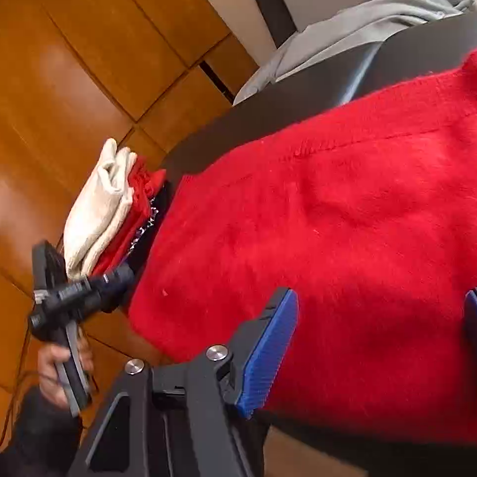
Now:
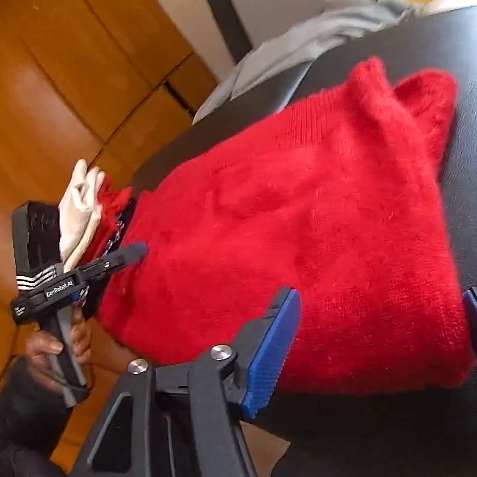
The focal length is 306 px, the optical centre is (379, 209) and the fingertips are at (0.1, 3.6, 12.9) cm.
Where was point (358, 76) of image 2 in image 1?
out of view
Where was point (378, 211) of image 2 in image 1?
out of view
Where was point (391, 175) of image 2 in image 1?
out of view
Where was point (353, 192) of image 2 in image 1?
out of view
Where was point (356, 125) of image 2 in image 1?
out of view
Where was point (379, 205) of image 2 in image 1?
out of view
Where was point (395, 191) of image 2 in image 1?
out of view
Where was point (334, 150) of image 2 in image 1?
[472, 145]
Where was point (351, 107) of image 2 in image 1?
out of view
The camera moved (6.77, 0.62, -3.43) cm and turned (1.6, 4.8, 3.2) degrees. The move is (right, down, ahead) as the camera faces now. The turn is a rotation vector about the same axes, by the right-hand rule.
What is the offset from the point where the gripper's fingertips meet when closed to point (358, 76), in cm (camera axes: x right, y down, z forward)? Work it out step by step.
Same point in image 1: out of view, so can't triangulate
Depth by eye ≈ 23.4 cm
Right of the camera ≈ -1.7 cm
Down from the camera ≈ -11.0 cm
From the fingertips = (right, down, depth) − fingertips = (-1.7, -11.0, 23.4) − (0.1, 3.6, 12.9) = (-1.8, -14.6, 10.5) cm
Between the fingers? no
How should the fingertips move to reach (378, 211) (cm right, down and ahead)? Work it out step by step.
Same point in image 1: out of view, so can't triangulate
Depth by eye ≈ 15.1 cm
Right of the camera = (x − centre x) × depth / focal length = (378 − 379) × 15.1 / 306 = 0.0 cm
Down from the camera = (y − centre y) × depth / focal length = (211 − 209) × 15.1 / 306 = 0.1 cm
From the fingertips = (right, down, depth) − fingertips = (0.0, 0.1, 15.1) − (0.1, 3.6, 12.9) = (-0.1, -3.5, 2.2) cm
Between the fingers? no
